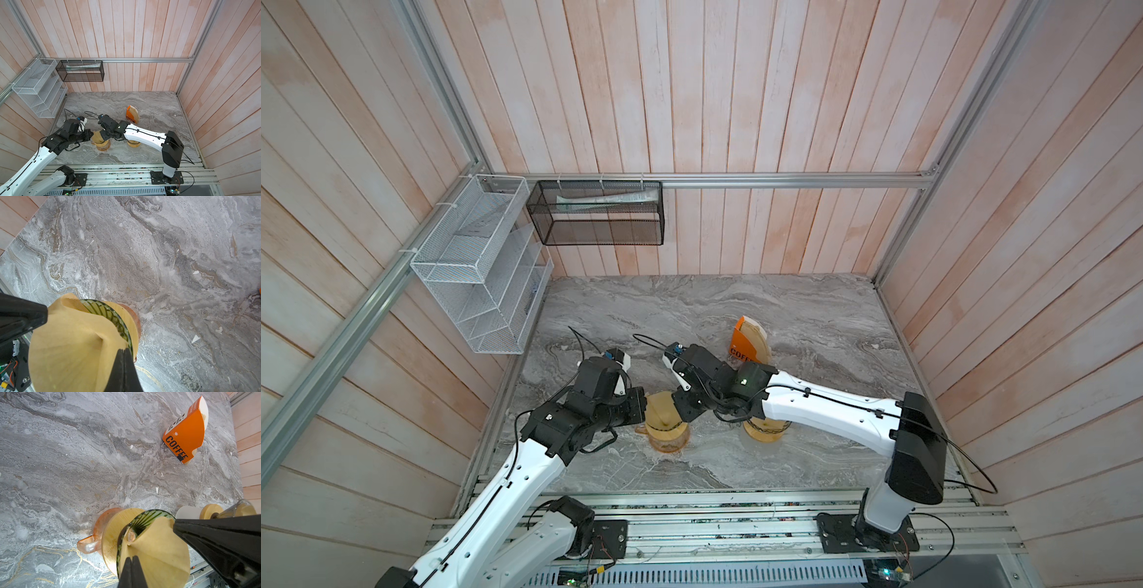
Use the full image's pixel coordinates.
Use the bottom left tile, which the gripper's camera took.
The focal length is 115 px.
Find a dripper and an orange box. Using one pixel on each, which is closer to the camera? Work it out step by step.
Dripper: at (148, 516), depth ≈ 13.6 cm
Orange box: at (185, 436), depth ≈ 31.9 cm
Comparison: 13.6 < 31.9
Closer: dripper
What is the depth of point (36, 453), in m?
0.216
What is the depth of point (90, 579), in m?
0.234
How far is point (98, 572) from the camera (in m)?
0.242
